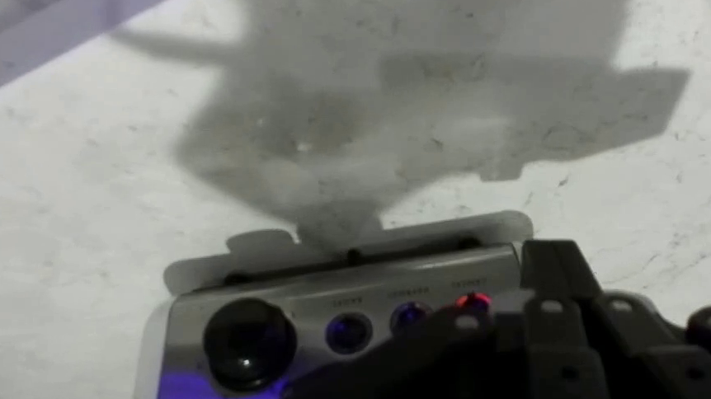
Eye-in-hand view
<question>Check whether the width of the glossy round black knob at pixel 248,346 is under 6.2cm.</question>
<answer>Yep</answer>
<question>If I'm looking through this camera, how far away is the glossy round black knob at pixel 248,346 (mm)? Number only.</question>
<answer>194</answer>
